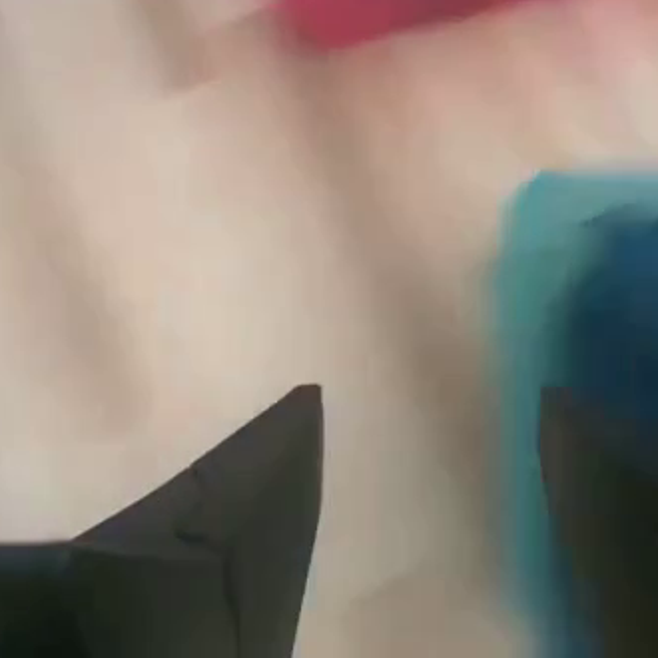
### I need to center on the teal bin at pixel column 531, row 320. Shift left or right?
right

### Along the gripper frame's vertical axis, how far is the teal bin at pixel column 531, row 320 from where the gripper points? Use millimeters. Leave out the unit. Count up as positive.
-39

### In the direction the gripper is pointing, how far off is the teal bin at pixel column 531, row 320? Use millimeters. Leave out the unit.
138

